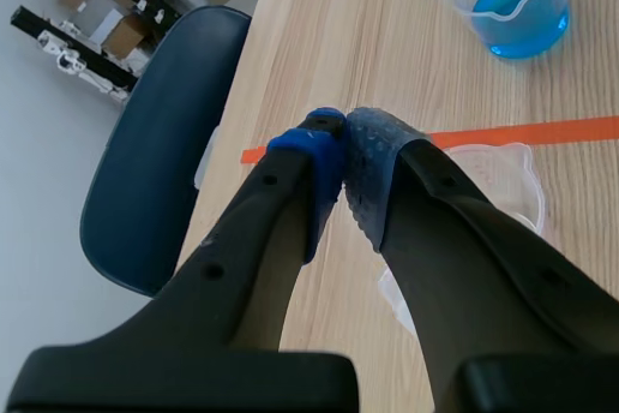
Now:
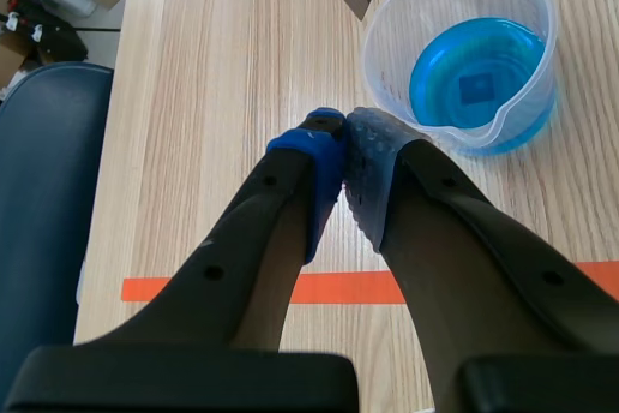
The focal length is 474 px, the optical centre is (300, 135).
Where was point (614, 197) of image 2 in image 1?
[596, 82]
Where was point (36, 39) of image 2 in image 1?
[158, 20]
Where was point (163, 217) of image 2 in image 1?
[281, 109]
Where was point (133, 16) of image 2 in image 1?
out of view
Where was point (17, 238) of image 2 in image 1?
[166, 122]
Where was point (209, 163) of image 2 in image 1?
[320, 74]
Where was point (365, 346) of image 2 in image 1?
hidden
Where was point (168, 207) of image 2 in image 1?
[285, 102]
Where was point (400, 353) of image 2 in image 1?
hidden
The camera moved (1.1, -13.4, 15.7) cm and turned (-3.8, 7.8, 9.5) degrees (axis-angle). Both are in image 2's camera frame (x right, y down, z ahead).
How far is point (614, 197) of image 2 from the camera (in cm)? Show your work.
Same point in image 1: (596, 82)
Lens distortion: small
Corrected for the turn = (596, 82) rotated by (3.8, -7.8, -9.5) degrees = (502, 14)
Disparity in y = 14 - 197 = -183 px
Pixels from centre = 14 - 135 = -121 px
Depth = (focal length * move down - pixels from centre * move ahead) / disparity = (474 * (-13.4) - (-121) * 15.7) / (-183) = (-6351.6 - (-1899.7)) / (-183) = -4451.9 / (-183) = 24.3 cm
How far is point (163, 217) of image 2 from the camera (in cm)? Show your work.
Same point in image 1: (281, 109)
Lens distortion: small
Corrected for the turn = (281, 109) rotated by (3.8, -7.8, -9.5) degrees = (209, 86)
Disparity in y = 86 - 217 = -131 px
Pixels from centre = 86 - 135 = -49 px
Depth = (focal length * move down - pixels from centre * move ahead) / disparity = (474 * (-13.4) - (-49) * 15.7) / (-131) = (-6351.6 - (-769.3)) / (-131) = -5582.3 / (-131) = 42.6 cm
